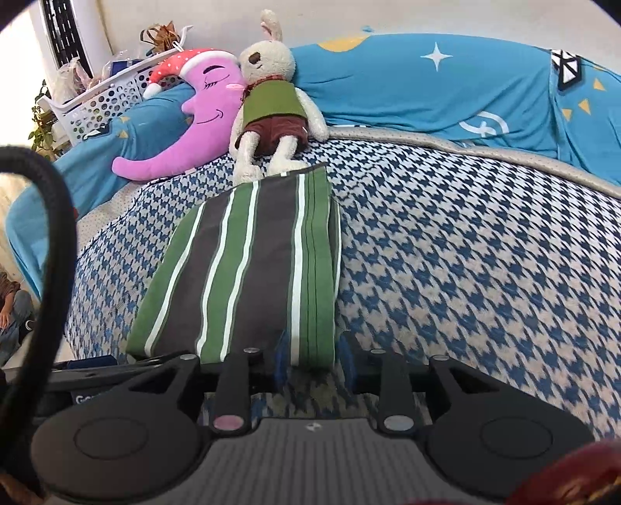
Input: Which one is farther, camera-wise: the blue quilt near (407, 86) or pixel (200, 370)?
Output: The blue quilt near (407, 86)
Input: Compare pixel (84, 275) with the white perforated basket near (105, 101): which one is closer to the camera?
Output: Pixel (84, 275)
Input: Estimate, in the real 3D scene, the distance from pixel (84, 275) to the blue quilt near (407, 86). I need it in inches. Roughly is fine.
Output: 23 inches
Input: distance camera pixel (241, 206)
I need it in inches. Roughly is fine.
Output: 11 inches
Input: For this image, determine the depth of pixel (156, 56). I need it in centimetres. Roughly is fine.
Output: 50 centimetres
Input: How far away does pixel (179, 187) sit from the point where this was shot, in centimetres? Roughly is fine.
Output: 44 centimetres
